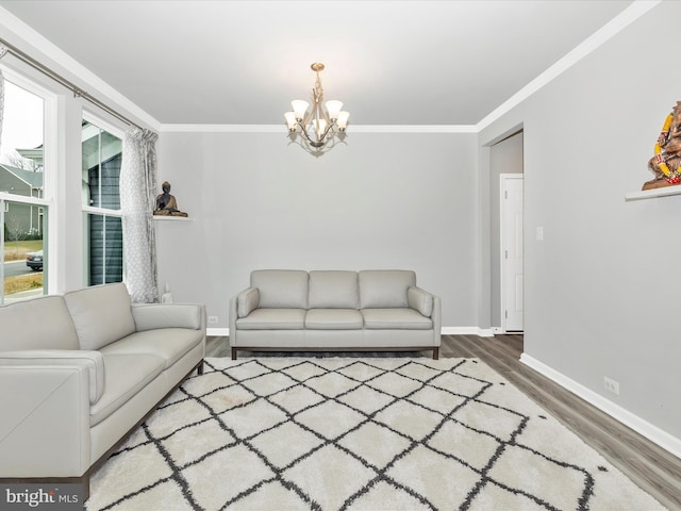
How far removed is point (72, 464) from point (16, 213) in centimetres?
201

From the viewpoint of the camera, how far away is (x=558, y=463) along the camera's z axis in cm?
191

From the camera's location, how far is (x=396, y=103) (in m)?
3.84

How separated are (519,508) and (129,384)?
2.16m

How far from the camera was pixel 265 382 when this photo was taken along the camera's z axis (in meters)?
3.01

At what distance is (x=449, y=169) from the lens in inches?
184

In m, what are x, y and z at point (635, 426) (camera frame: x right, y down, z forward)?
(2.00, 1.16, 2.29)

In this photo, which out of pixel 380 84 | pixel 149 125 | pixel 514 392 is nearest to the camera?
pixel 514 392

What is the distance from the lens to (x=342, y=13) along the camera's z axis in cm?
231

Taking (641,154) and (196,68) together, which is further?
(196,68)

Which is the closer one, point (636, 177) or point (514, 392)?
point (636, 177)

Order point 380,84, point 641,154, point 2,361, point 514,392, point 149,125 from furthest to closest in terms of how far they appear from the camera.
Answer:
point 149,125 → point 380,84 → point 514,392 → point 641,154 → point 2,361

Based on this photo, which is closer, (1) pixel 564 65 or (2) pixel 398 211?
(1) pixel 564 65

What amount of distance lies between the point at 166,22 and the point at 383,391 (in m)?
3.26

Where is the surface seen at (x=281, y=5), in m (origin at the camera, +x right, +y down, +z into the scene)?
(-0.39, -1.66, 2.25)

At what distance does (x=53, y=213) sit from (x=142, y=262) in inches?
43.5

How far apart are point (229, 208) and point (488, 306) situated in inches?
149

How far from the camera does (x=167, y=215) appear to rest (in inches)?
164

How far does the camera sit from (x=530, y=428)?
2273mm

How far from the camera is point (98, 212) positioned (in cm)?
345

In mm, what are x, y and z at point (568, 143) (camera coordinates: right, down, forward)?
(1990, -979, 2947)

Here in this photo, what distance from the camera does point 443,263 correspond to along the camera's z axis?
4699 mm

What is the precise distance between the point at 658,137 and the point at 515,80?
61.2 inches
